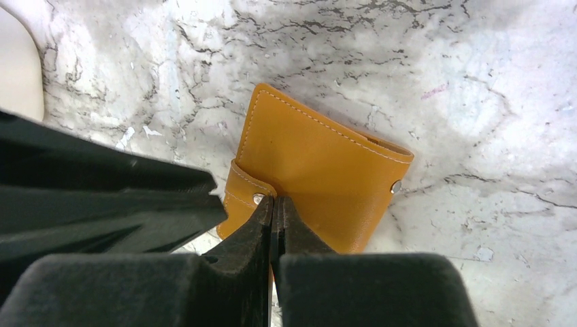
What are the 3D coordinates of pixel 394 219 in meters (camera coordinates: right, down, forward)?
(0.052, 0.027, 0.146)

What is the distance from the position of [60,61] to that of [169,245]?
19.5 cm

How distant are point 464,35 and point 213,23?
0.382 feet

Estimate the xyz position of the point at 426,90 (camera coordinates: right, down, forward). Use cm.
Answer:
(5.5, -3.1, 11.9)

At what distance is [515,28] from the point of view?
0.100m

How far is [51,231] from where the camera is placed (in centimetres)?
9.0

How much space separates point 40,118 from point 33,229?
0.243 m

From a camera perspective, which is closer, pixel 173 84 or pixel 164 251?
pixel 164 251

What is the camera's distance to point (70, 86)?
23.1 centimetres

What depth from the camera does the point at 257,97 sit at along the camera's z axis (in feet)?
0.461

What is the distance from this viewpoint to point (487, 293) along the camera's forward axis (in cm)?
13.8

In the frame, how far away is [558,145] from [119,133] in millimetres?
258

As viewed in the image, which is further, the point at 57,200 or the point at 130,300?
the point at 57,200

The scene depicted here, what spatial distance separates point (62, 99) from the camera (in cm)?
24.3

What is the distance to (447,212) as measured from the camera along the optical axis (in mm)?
133

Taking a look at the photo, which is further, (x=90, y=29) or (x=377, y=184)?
(x=90, y=29)

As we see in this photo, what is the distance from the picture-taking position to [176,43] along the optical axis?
16.8 cm
